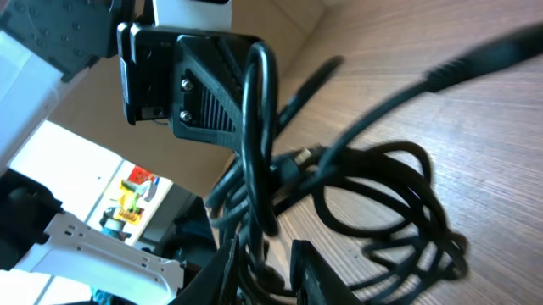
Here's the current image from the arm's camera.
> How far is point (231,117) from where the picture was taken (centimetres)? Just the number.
14.3
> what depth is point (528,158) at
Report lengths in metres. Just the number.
0.281
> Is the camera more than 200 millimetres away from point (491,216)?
yes
